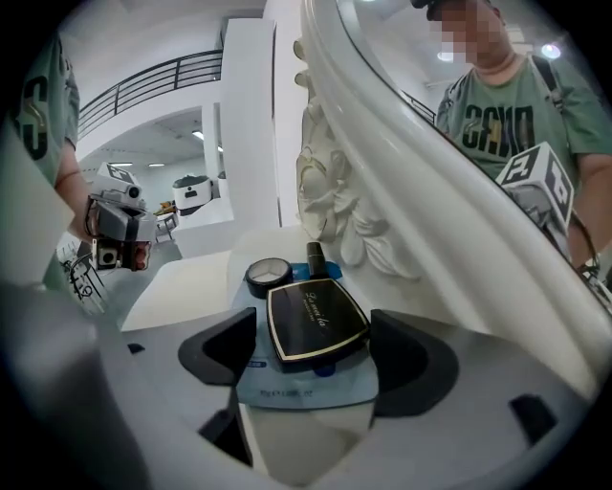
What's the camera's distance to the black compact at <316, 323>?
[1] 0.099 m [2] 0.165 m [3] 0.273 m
[1] 0.099 m
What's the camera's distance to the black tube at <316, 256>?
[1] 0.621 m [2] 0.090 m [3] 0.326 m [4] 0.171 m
[4] 0.171 m
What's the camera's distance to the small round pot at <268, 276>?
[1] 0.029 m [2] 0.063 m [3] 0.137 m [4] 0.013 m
[3] 0.137 m
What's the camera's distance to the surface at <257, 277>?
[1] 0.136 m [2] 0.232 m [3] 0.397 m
[1] 0.136 m
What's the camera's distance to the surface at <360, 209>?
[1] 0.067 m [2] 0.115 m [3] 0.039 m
[2] 0.115 m
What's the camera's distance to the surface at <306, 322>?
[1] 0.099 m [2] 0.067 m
[1] 0.099 m
